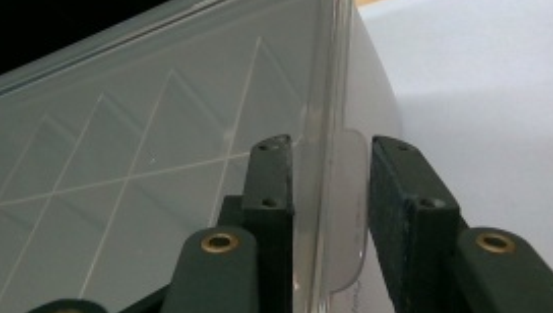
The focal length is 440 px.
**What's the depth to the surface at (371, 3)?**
Around 32.0 cm

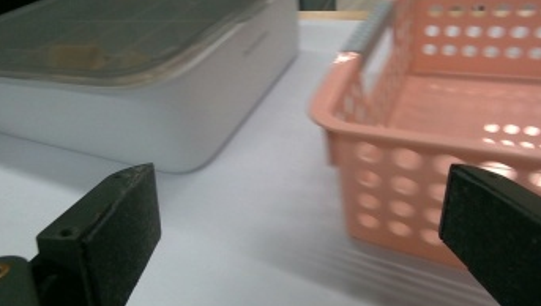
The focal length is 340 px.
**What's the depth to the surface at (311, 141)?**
Around 26.1 cm

